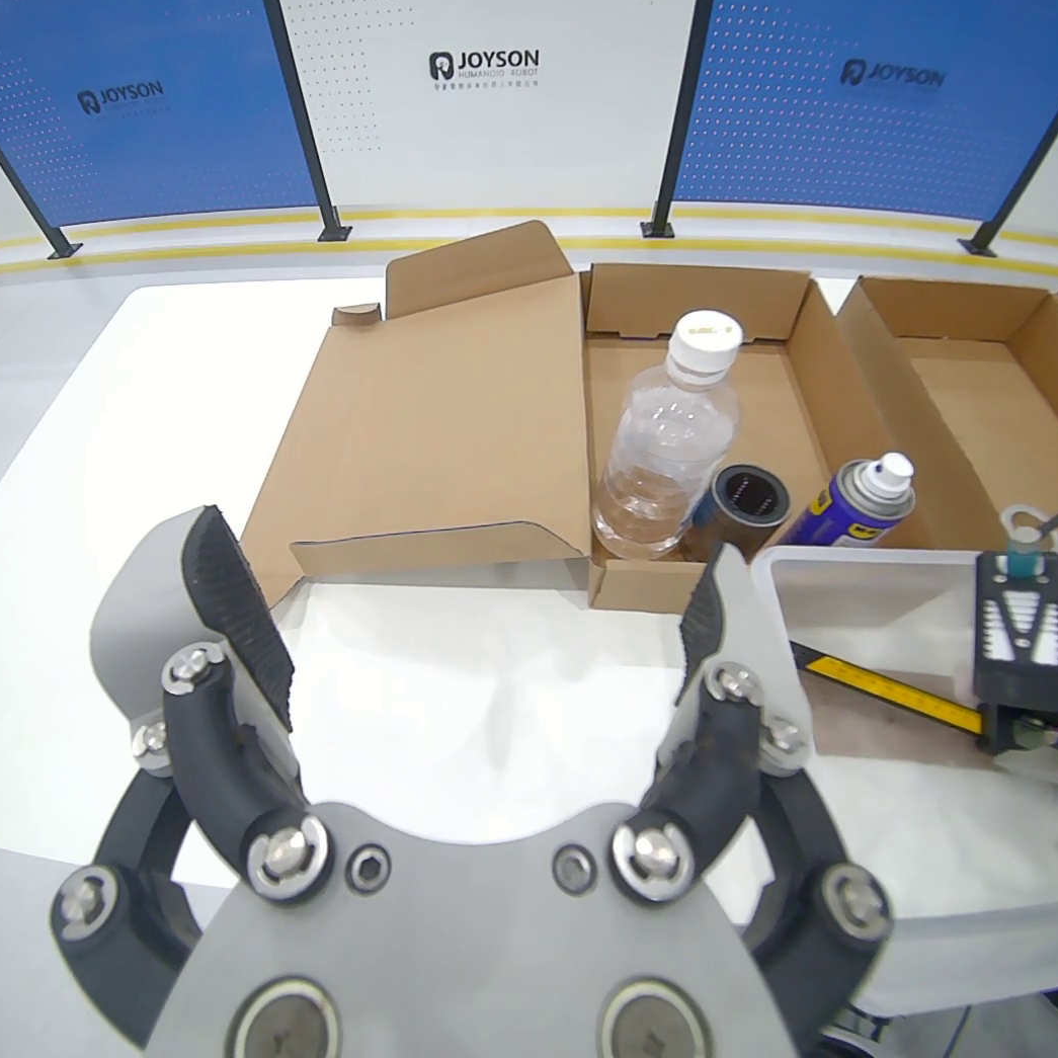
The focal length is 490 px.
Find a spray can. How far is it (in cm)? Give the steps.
Pixel: (866, 499)
Edges: (828, 486), (880, 538)
Apparent size = sqrt((880 - 828)^2 + (538 - 486)^2) = 74 px
Physical size ≈ 4.4 cm
Depth = focal length * physical size / apparent size = 490 * 4.4 / 74 = 29.1 cm
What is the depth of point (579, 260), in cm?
200.8
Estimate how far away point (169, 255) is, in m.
2.21
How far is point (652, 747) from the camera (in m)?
0.30
